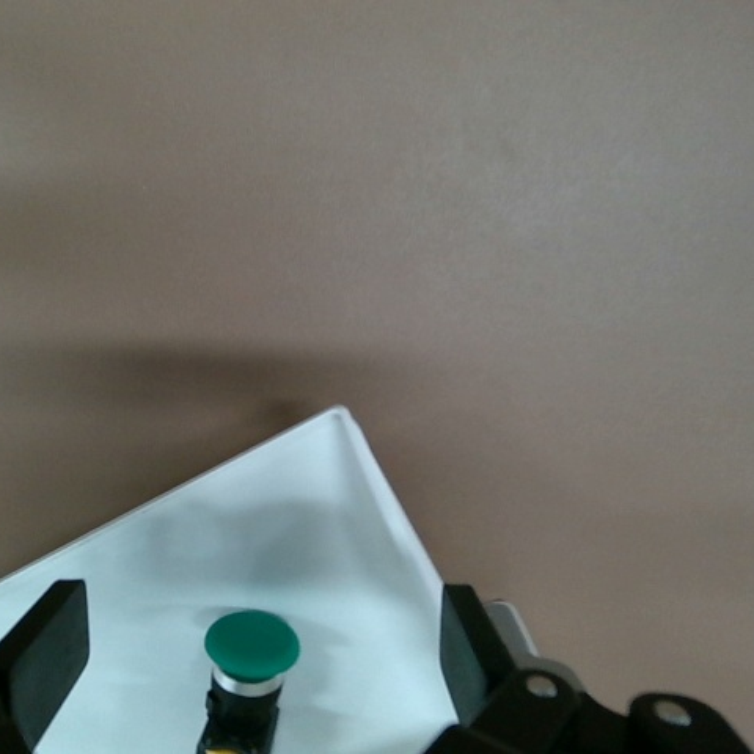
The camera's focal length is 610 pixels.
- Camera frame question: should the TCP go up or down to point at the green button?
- down
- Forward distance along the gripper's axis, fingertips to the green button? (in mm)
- 73mm
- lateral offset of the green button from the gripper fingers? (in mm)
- left 12mm
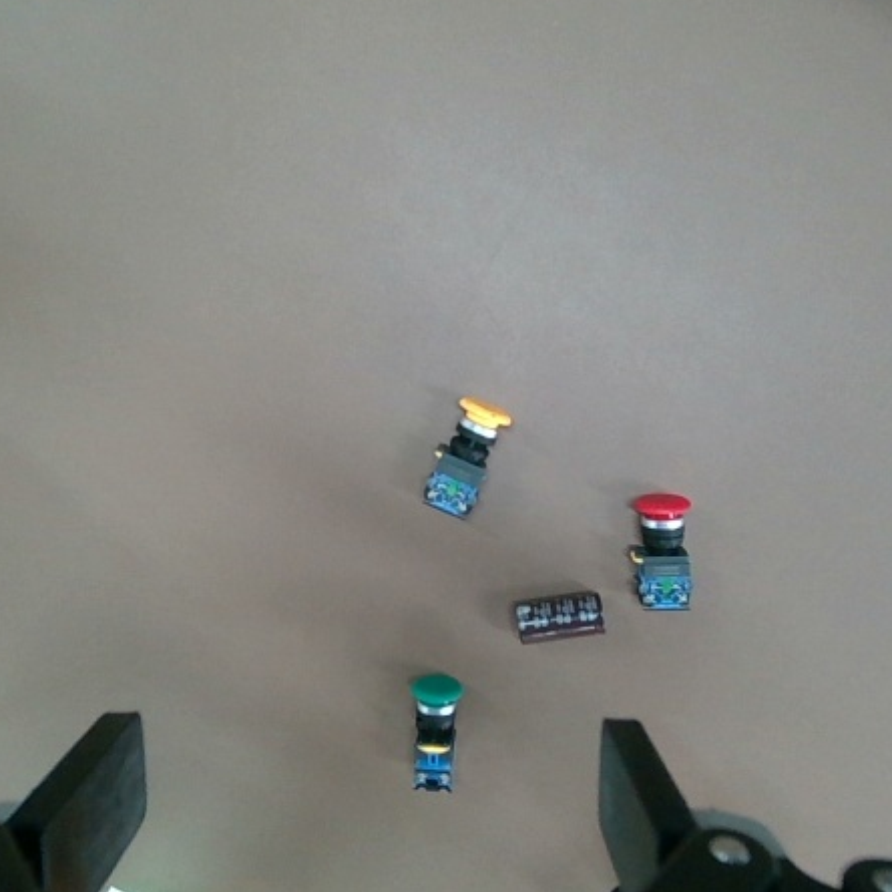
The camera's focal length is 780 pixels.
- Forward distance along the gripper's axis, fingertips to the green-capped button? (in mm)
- 383mm
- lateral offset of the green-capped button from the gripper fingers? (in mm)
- right 19mm
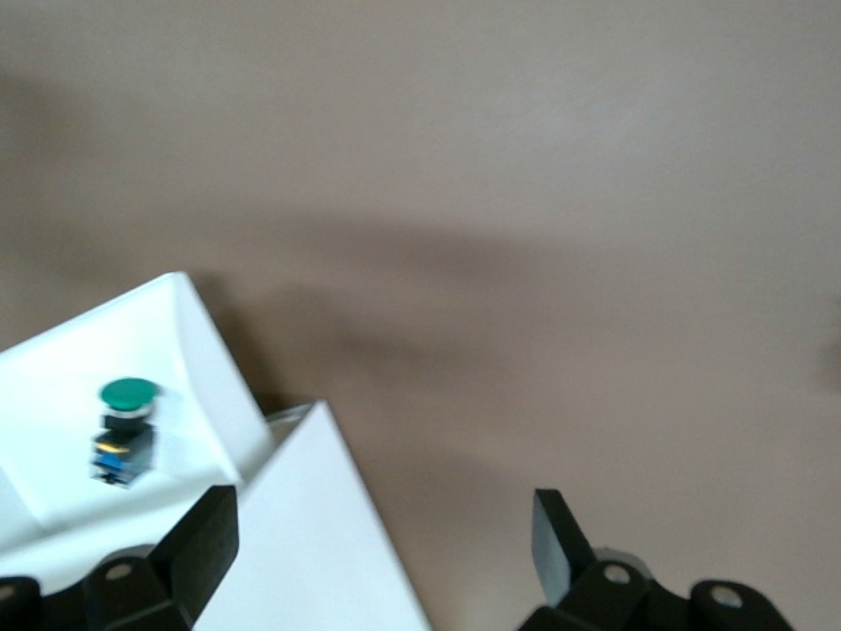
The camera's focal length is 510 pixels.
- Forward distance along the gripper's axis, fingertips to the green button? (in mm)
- 220mm
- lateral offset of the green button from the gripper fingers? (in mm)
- left 214mm
